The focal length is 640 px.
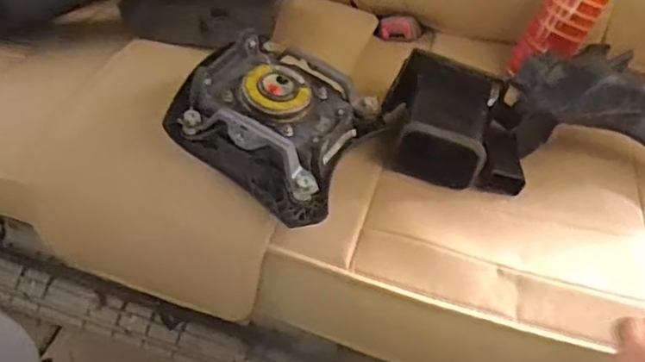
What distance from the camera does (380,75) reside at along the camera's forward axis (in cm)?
81.8

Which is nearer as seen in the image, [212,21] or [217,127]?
[217,127]

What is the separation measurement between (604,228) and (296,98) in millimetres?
331

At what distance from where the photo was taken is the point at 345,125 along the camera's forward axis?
62.3 cm

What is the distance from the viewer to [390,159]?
688 millimetres

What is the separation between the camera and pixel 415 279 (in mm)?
593

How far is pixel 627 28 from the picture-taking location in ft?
2.69

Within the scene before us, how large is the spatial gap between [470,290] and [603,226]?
163 millimetres

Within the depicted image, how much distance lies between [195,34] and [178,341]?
0.40 m

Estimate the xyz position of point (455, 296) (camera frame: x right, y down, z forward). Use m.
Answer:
(0.122, 0.106, 0.585)

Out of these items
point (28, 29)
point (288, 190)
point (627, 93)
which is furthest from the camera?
point (28, 29)

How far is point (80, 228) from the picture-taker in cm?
65.4

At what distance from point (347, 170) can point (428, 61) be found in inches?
5.75

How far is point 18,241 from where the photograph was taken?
946 millimetres

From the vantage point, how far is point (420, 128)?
64.2 centimetres

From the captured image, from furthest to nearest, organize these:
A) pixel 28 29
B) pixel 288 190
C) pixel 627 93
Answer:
1. pixel 28 29
2. pixel 627 93
3. pixel 288 190

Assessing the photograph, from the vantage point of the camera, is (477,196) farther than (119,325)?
No

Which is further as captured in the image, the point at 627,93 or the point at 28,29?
the point at 28,29

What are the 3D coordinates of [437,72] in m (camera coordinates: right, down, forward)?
(0.122, -0.115, 0.678)

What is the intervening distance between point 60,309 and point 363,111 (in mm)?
531

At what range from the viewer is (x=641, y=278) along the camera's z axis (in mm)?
589

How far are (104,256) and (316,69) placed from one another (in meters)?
0.29

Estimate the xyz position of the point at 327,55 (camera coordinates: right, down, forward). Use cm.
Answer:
(0.6, -16.3, 83.0)
